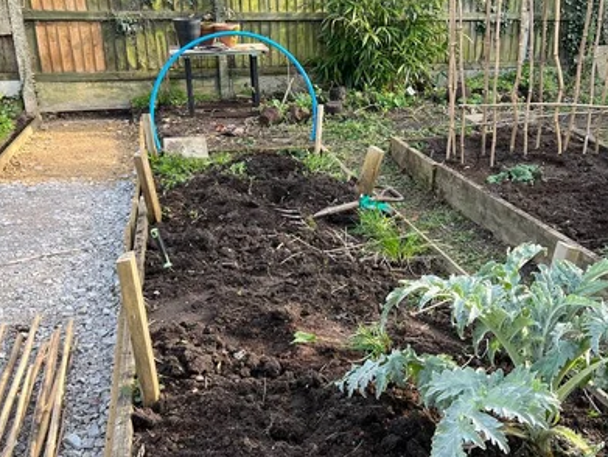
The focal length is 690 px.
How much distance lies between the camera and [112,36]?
28.7ft

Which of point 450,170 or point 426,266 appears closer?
point 426,266

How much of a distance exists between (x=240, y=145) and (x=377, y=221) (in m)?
2.90

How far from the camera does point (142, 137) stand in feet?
19.1

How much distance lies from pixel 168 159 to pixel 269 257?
2.26 meters

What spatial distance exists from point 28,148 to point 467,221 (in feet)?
15.9

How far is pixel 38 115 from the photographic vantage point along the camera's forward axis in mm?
8494

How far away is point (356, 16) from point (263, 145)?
272 cm

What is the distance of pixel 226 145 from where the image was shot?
23.0 ft

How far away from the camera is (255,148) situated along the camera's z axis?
643 cm

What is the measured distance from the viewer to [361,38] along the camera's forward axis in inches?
343

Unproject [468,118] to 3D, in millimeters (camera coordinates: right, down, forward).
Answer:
(1810, -1203, 7449)

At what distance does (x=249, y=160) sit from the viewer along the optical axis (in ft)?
19.1

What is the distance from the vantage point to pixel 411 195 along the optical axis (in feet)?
18.5

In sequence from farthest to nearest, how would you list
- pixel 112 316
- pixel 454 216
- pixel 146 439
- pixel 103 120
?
pixel 103 120 → pixel 454 216 → pixel 112 316 → pixel 146 439

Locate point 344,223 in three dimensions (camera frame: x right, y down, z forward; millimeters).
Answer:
(277, -36, 4657)

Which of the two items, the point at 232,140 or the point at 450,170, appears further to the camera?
the point at 232,140

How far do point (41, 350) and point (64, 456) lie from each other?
2.57 feet

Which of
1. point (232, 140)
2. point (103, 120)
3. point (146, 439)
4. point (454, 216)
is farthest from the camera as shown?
point (103, 120)

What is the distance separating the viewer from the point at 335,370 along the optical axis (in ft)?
9.21

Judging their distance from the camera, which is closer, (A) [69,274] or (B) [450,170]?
(A) [69,274]

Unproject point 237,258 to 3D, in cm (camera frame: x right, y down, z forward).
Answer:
(-39, 18, 411)

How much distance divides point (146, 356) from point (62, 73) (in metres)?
6.95
